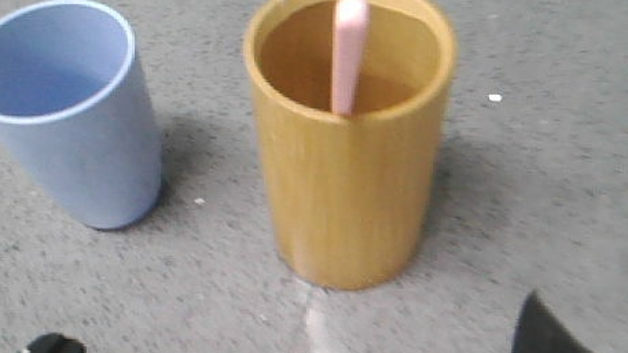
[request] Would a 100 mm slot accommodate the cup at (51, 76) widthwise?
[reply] yes
